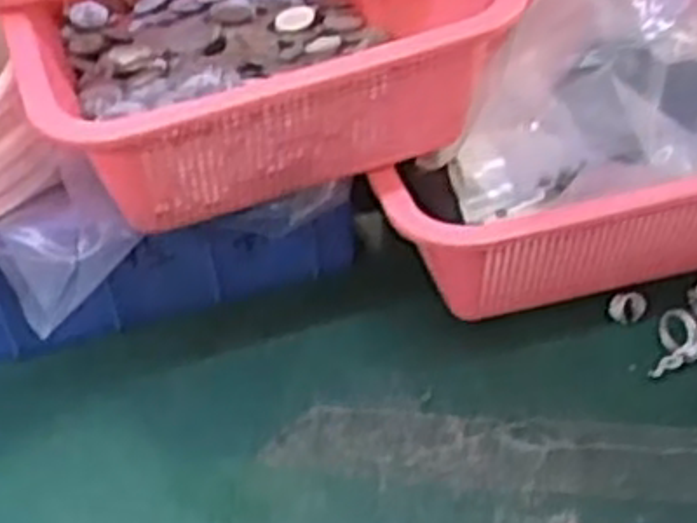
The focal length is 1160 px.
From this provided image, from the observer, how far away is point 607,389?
53.9 cm

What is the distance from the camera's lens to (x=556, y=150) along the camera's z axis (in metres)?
0.630

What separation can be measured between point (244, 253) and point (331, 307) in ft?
0.176

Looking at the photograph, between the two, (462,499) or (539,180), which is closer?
(462,499)

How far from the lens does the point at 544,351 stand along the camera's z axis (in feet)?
1.838

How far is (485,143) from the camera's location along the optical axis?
0.641 metres

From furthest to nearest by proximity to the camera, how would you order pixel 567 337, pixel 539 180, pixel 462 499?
1. pixel 539 180
2. pixel 567 337
3. pixel 462 499

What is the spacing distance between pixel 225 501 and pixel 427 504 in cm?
8.9

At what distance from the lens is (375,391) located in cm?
55.5

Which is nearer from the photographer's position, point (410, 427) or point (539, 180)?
point (410, 427)

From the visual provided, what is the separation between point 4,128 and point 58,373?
0.132 m

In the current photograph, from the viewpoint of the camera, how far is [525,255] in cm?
53.6

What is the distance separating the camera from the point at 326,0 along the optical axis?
669 mm

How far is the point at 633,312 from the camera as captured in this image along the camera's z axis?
0.567m

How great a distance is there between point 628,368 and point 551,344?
39 mm

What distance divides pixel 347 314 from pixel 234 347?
6.0cm

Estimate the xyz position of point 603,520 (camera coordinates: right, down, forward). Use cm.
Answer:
(10.7, 10.8, 48.4)

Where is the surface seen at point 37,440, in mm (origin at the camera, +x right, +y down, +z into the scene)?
(-149, 85, 545)

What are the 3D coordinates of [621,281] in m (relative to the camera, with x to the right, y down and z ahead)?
(0.133, 0.010, 0.570)

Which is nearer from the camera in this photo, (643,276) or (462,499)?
(462,499)

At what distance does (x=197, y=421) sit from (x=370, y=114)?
0.545 ft

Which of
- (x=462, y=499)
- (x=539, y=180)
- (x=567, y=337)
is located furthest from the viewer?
(x=539, y=180)

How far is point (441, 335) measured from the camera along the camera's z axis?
575mm
